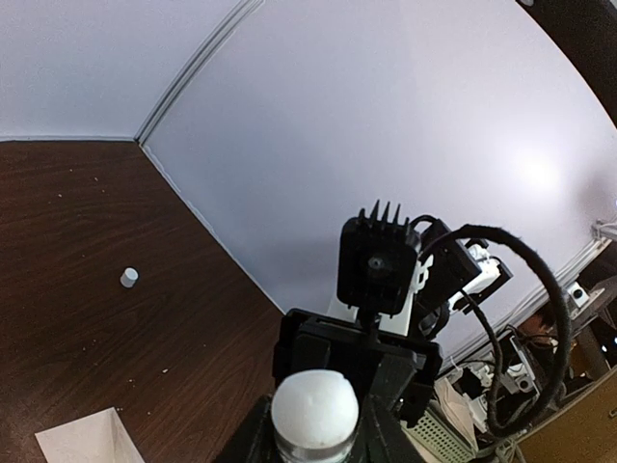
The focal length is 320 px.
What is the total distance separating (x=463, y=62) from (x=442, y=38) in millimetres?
75

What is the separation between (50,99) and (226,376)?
63.6cm

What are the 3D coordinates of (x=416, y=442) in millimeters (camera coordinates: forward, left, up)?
(736, -271, -543)

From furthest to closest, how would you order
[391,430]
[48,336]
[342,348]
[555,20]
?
[555,20] > [48,336] > [342,348] > [391,430]

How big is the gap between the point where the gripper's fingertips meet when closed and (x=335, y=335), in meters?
0.08

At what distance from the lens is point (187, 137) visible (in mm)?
792

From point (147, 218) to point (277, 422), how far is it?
0.65 meters

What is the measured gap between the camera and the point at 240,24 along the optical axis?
696 mm

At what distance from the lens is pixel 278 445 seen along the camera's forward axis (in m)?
0.07

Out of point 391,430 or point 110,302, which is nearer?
point 391,430

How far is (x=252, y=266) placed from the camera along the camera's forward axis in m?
0.82

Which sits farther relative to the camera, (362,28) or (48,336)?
(362,28)

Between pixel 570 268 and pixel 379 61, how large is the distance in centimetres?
67.2

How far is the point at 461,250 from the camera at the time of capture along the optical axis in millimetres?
221

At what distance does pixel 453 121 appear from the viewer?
2.112 feet

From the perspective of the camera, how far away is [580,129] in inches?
22.19

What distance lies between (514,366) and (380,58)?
2.772 feet

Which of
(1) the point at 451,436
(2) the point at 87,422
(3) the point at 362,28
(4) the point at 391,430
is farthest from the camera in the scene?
(1) the point at 451,436

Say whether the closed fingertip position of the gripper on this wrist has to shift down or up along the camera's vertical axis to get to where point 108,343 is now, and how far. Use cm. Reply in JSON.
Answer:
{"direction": "down", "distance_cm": 8.8}

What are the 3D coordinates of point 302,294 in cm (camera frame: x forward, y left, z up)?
(80.4, 3.7, -13.3)

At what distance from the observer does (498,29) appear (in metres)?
0.56

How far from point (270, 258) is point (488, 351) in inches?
23.58

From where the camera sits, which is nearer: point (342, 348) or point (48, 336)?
point (342, 348)

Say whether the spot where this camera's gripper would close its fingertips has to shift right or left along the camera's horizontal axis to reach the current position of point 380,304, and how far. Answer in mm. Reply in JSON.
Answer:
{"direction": "right", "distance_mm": 32}

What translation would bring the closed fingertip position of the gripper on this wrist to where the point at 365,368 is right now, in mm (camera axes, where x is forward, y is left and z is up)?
(74, -26, -17)

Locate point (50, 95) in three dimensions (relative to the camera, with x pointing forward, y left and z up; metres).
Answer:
(0.447, 0.527, 0.290)

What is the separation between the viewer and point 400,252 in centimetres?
14.1
